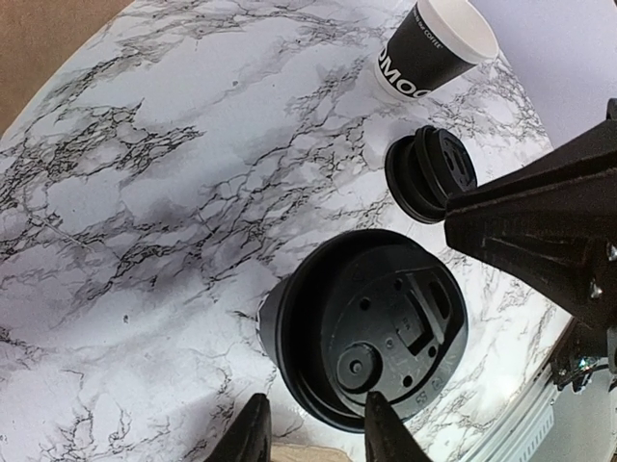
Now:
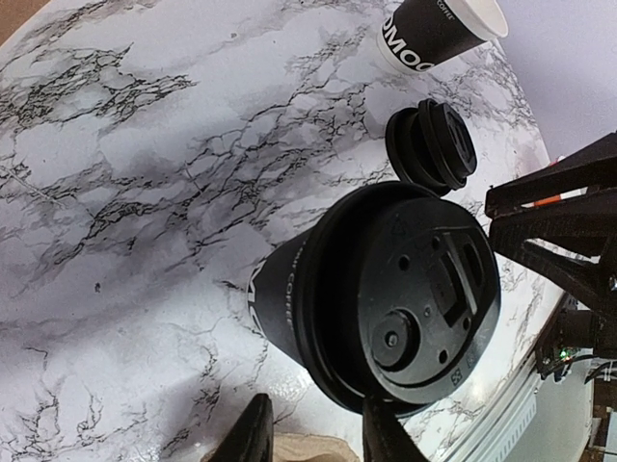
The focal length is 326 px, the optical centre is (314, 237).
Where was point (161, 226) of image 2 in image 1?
[179, 265]
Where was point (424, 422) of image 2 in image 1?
[431, 435]
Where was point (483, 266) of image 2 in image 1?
[450, 299]
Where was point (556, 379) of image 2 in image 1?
[575, 389]
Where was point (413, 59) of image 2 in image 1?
[408, 87]
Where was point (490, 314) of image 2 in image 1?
[456, 342]
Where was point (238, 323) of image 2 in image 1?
[249, 348]
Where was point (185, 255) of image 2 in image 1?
[201, 290]
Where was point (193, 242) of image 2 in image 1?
[207, 278]
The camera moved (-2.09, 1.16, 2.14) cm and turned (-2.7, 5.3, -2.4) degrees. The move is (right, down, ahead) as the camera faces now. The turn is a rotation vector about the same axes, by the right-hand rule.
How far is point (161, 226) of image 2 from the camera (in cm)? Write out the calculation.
Same point in image 1: (179, 265)
Lens distortion: too large to triangulate
Depth ~ 17.5 cm
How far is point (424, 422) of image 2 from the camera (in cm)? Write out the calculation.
Same point in image 1: (431, 435)
Lens distortion: too large to triangulate
Depth ~ 25.1 cm
